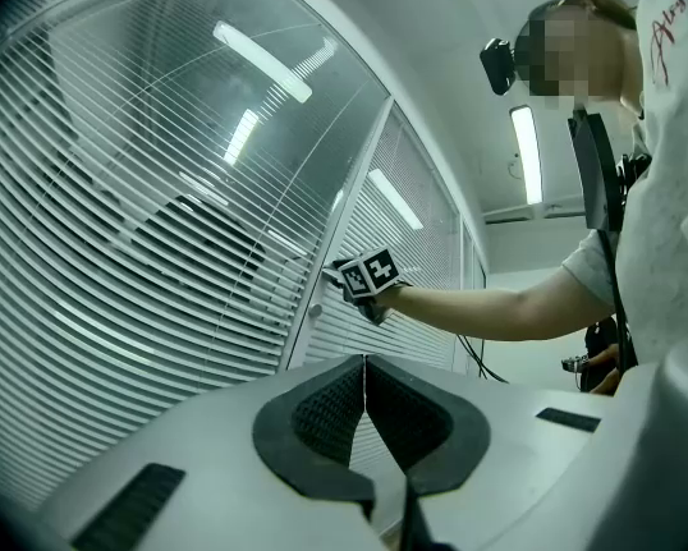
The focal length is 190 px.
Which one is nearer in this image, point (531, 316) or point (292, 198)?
point (531, 316)

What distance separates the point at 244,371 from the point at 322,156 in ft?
1.978

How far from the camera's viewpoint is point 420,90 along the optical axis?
121.5 centimetres

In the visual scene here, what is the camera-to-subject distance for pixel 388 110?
77.8cm

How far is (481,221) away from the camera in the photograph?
2307mm

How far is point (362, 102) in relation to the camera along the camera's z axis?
2.205ft

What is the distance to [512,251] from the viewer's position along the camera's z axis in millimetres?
2169

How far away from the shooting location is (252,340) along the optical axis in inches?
15.44

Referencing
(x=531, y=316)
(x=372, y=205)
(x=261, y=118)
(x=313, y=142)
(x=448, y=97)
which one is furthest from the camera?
(x=448, y=97)

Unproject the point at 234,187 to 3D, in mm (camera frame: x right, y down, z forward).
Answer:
(-238, -186, 367)

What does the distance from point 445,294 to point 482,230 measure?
8.880ft

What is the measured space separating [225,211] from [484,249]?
271.3 cm

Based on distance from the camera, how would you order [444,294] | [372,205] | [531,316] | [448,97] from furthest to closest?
[448,97] > [372,205] > [444,294] > [531,316]

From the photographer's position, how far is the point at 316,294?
0.463 metres

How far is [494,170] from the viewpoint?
76.00 inches

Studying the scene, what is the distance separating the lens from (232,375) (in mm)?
349

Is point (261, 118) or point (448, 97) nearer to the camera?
point (261, 118)

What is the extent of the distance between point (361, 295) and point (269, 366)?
0.271 metres

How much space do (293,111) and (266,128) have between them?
124mm

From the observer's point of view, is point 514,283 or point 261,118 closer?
point 261,118

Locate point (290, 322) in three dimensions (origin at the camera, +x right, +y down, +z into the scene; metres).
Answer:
(-0.125, 0.112, 0.447)

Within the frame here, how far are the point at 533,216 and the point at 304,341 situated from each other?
12.031 ft

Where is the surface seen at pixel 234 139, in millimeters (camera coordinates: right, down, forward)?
(-256, -303, 355)
